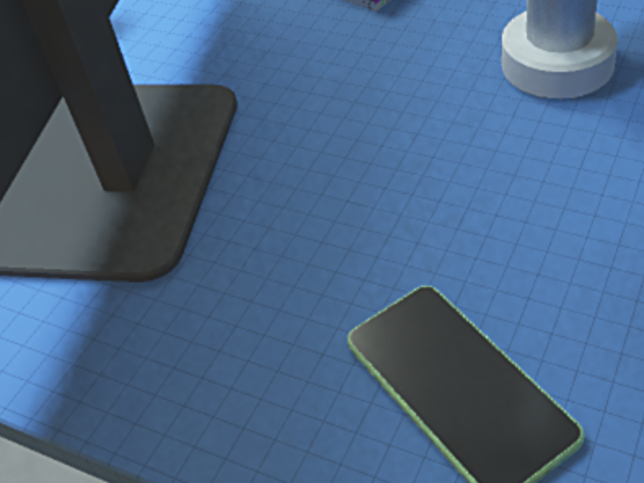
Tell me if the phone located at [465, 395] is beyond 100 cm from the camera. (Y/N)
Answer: N
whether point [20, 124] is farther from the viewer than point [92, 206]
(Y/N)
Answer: N
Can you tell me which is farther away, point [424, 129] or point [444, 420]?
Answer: point [424, 129]
